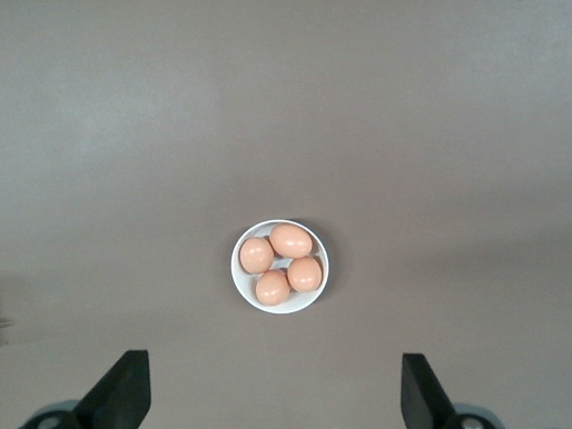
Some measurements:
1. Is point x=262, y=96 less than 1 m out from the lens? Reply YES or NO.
YES
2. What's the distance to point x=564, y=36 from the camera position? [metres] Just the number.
0.493
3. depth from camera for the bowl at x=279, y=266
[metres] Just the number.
0.557
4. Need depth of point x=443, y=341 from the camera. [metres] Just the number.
0.575
